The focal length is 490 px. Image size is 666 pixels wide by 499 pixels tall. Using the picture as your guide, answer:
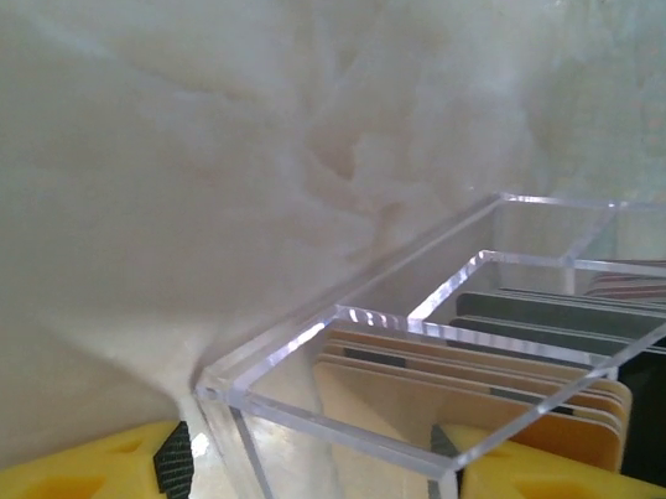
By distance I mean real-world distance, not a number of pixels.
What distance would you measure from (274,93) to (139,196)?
0.097 ft

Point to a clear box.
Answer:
(352, 316)

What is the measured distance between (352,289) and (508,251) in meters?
0.059

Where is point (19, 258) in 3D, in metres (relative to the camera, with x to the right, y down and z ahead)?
(-0.045, 0.001, 0.067)

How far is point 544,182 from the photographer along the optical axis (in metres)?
0.152

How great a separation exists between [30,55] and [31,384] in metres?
0.048

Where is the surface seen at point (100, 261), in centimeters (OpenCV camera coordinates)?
(-3.6, 0.2, 7.4)

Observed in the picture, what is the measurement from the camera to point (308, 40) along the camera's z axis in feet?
0.288

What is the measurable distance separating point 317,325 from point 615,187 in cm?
14.0

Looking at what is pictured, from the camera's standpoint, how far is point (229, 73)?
0.080 m

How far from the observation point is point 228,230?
8.7 centimetres

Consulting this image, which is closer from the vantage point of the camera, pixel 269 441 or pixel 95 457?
pixel 95 457

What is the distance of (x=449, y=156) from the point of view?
0.396ft

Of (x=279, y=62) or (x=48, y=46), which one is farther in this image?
(x=279, y=62)

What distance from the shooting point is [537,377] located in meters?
0.082

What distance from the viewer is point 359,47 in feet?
0.313

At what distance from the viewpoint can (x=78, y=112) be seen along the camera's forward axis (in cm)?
6.7

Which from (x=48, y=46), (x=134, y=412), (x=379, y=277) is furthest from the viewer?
(x=379, y=277)
